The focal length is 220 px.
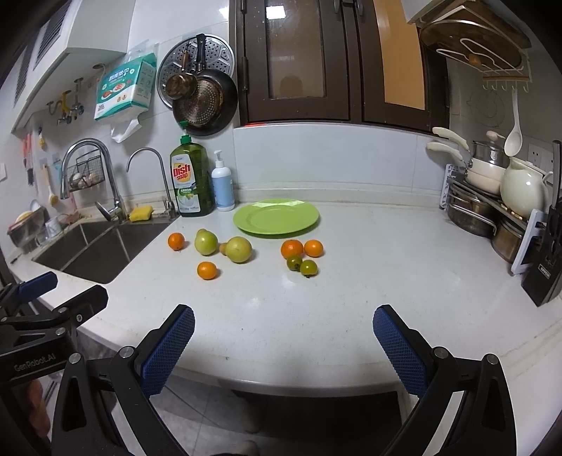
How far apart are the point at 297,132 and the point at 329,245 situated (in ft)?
1.213

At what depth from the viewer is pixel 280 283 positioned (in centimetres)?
35.8

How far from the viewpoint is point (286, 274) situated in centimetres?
37.8

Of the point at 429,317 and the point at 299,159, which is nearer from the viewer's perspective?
the point at 429,317

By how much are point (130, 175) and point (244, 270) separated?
0.728m

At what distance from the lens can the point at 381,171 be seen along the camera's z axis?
2.051 ft

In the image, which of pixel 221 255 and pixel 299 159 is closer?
pixel 221 255

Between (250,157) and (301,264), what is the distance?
438 millimetres

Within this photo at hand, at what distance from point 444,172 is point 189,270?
2.736 ft

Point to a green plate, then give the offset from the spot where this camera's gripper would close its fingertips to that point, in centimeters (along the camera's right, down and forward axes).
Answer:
[276, 216], offset (-2.1, -10.3, 45.6)

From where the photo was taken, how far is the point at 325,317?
0.944ft

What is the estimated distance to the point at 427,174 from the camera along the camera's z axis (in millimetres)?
602

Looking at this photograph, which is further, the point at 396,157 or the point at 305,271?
the point at 396,157

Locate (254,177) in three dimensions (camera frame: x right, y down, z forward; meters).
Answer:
(-0.096, -0.209, 0.684)

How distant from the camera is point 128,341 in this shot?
0.777 ft

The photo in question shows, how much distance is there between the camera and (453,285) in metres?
0.311

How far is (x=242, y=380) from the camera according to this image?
208mm

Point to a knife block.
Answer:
[544, 273]

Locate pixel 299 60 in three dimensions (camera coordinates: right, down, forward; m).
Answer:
(0.052, -0.607, 0.538)
